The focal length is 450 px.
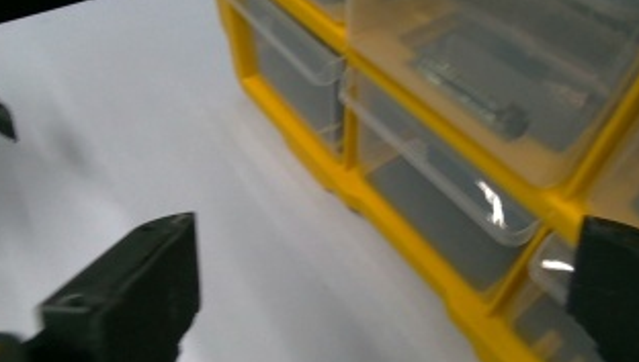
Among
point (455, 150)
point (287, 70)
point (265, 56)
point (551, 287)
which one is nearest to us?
point (551, 287)

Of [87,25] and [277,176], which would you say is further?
[87,25]

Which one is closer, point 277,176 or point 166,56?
point 277,176

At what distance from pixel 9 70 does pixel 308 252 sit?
1.081ft

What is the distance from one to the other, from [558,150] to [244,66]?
0.826ft

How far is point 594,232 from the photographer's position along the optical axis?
0.084 meters

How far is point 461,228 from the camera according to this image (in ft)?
0.687

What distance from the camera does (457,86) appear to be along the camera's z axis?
169mm

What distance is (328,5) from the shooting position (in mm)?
221

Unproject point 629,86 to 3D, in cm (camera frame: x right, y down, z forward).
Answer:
(8.3, -2.5, 11.6)

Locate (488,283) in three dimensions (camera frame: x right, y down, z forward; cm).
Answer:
(8.3, 5.0, 21.3)

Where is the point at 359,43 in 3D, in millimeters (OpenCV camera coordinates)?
(19, -63, 207)

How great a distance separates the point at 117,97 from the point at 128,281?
1.161 feet

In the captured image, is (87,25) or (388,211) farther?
(87,25)

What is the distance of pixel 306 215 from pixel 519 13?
19.0 cm

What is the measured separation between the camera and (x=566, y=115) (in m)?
0.135

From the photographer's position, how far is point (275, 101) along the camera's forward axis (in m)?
0.332

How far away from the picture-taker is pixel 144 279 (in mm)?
70

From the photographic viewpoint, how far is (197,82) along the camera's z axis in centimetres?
39.1

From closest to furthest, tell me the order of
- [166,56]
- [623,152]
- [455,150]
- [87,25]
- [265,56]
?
[623,152] → [455,150] → [265,56] → [166,56] → [87,25]

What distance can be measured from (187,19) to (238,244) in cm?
27.7

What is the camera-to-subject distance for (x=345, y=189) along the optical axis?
279 mm

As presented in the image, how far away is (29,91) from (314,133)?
0.855 ft
